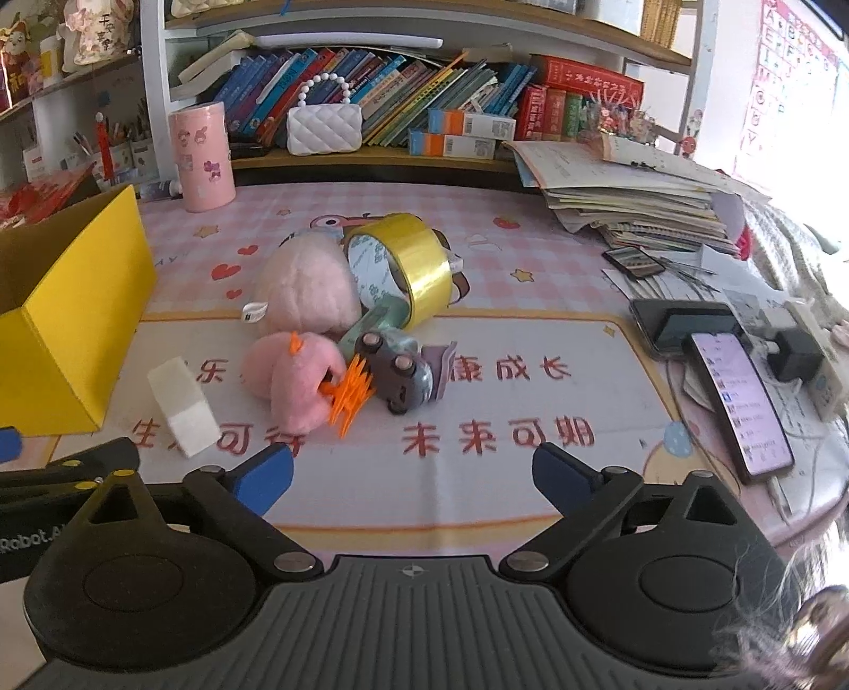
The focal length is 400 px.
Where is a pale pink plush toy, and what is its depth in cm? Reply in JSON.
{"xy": [284, 367], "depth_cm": 22.8}
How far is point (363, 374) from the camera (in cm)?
24.3
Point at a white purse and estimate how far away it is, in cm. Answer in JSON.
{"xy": [328, 128], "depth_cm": 56.1}
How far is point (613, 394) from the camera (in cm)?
28.6
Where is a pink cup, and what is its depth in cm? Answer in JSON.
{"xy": [199, 135], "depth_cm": 43.7}
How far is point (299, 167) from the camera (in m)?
0.605
